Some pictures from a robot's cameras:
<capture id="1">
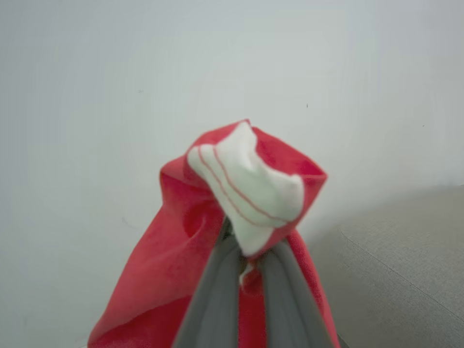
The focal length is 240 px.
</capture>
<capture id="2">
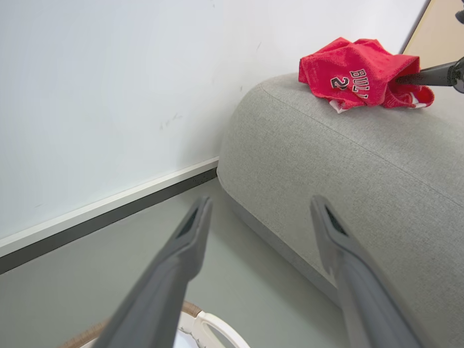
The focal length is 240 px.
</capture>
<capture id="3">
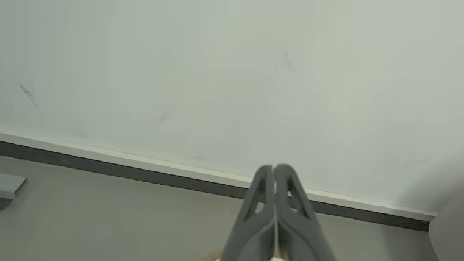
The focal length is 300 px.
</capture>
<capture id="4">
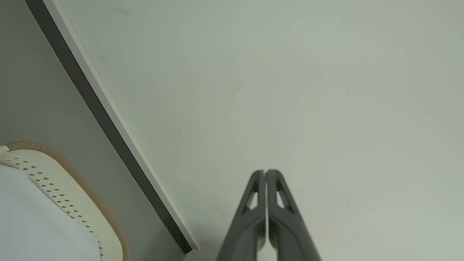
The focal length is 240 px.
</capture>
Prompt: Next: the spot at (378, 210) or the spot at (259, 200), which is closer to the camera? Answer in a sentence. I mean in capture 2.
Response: That would be the spot at (378, 210).

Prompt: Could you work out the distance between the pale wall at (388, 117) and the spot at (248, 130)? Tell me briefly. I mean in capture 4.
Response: 0.328 metres or so.

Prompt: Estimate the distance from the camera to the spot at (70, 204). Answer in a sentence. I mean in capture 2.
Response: The depth is 0.451 metres.

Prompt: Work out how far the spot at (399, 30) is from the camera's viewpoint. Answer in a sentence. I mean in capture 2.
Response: It's about 1.112 metres away.

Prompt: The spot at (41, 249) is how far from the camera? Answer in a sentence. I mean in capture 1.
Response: That's 0.412 metres.

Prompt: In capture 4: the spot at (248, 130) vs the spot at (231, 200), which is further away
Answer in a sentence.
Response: The spot at (231, 200) is further away.

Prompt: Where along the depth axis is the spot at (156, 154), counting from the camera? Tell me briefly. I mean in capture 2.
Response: Approximately 0.528 metres.

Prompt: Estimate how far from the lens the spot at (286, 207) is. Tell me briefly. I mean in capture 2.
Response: Around 0.408 metres.

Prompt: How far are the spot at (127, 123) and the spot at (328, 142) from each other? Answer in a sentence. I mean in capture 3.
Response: My estimate is 0.430 metres.

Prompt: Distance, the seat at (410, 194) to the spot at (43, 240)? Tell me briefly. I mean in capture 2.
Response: 0.588 metres

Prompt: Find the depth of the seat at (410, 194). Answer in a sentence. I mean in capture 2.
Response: I'd estimate 0.286 metres.

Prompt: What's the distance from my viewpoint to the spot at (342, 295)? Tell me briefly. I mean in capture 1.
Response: Depth: 0.509 metres.

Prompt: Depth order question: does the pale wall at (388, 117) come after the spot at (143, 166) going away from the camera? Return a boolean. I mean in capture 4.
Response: False

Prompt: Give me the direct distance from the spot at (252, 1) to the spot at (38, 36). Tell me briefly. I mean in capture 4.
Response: Approximately 0.459 metres.

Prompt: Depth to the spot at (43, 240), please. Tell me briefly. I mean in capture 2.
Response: 0.445 metres or so.

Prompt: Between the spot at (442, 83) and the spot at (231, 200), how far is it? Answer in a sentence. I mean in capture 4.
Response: It's about 0.603 metres.

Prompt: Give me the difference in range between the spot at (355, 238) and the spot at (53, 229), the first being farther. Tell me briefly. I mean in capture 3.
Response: by 0.112 metres

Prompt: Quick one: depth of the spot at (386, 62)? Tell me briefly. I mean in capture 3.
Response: 0.528 metres or so.

